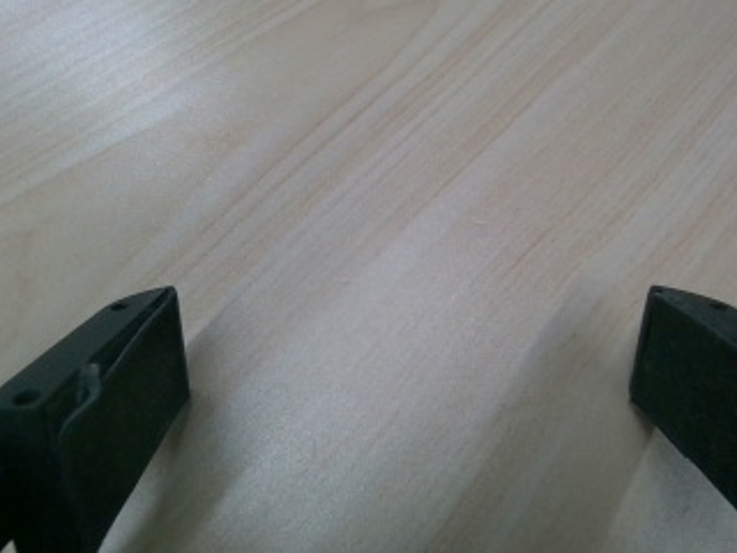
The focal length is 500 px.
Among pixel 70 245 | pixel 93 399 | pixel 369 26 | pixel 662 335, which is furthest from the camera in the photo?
pixel 369 26

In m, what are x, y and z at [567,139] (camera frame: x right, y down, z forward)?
(0.054, -0.037, 0.135)

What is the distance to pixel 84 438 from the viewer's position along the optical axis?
0.061 meters

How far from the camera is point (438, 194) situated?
0.128 meters

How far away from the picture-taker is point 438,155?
0.437 ft

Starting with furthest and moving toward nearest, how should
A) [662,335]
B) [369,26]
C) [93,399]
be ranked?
[369,26] → [662,335] → [93,399]

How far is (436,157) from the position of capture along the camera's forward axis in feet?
0.435

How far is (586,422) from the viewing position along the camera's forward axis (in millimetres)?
104

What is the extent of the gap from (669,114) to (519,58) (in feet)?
0.146

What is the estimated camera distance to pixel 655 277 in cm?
11.9

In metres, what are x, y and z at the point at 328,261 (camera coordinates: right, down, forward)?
(-0.010, -0.004, 0.119)

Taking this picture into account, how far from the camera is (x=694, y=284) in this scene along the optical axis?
11.8 cm

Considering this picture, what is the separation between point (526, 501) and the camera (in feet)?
0.322

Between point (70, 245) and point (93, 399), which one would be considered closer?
point (93, 399)

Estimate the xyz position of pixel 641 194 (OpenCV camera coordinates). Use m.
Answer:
(0.069, -0.021, 0.128)

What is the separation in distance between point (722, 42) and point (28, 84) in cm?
20.6

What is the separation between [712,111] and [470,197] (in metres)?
0.075

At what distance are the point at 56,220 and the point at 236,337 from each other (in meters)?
0.056

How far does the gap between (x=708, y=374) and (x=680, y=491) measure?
3.6 centimetres

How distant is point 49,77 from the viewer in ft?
0.471

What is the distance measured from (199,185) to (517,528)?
10.6 centimetres

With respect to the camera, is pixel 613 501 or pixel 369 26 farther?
pixel 369 26

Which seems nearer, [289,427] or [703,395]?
[703,395]
